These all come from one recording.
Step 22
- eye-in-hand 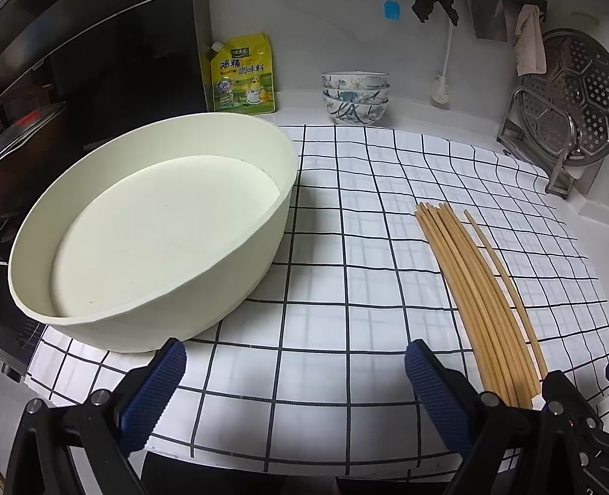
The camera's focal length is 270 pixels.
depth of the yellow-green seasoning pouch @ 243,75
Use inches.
Approx. 18.0 inches.

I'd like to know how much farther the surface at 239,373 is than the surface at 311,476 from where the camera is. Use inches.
Approx. 1.9 inches.

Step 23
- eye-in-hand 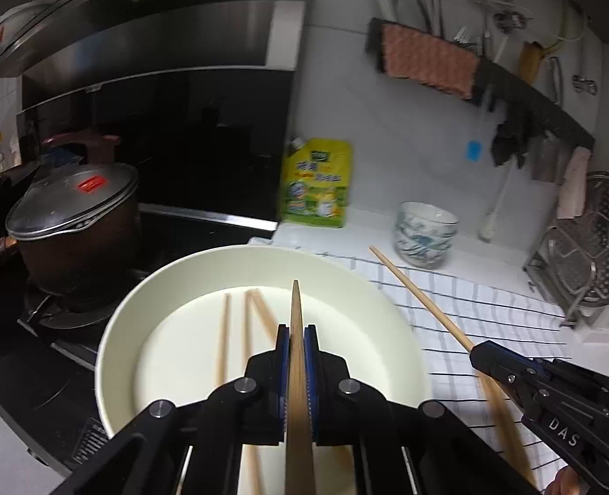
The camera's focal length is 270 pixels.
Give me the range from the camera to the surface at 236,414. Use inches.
Approx. 2.4 inches.

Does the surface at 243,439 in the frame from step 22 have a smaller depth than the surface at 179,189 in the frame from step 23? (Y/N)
Y.

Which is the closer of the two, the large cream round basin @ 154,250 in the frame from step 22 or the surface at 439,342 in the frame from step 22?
The surface at 439,342 in the frame from step 22.

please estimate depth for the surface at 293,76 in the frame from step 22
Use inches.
Approx. 18.9 inches.

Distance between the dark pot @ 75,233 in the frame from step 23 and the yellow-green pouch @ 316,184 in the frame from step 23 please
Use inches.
Approx. 16.9 inches.

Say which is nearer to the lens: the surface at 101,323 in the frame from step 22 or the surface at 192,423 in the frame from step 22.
The surface at 101,323 in the frame from step 22.

